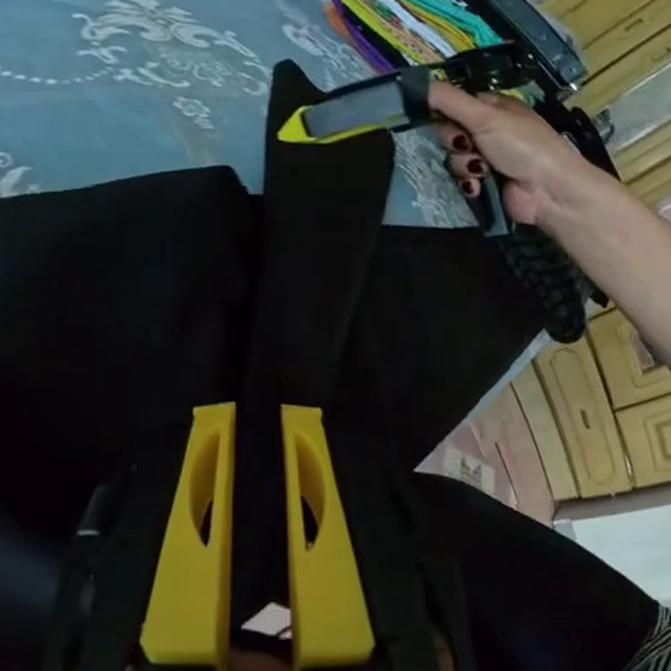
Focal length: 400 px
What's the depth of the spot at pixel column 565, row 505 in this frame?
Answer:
About 173.9 cm.
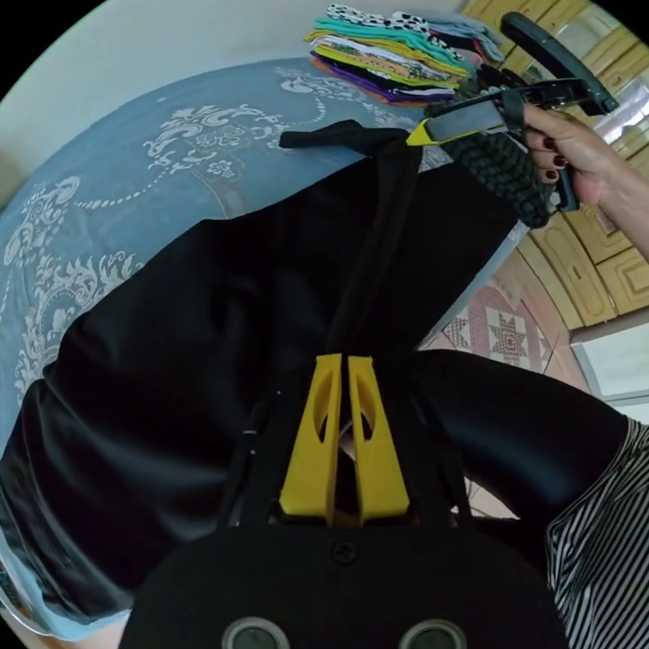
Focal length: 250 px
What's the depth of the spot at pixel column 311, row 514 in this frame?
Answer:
About 5.3 cm.
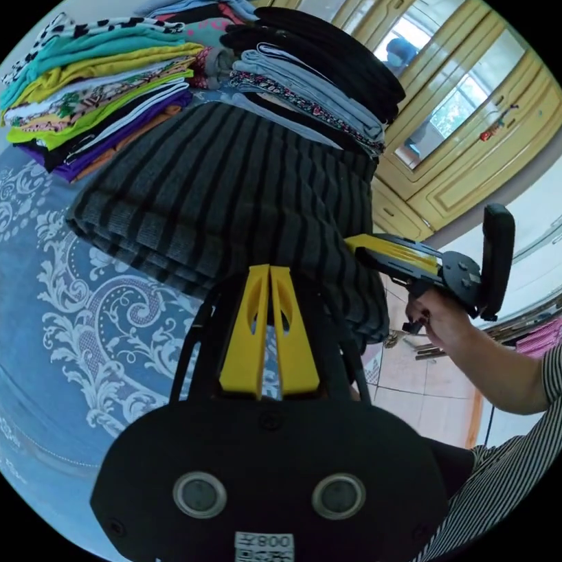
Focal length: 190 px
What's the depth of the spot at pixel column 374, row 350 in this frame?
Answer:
About 159.9 cm.
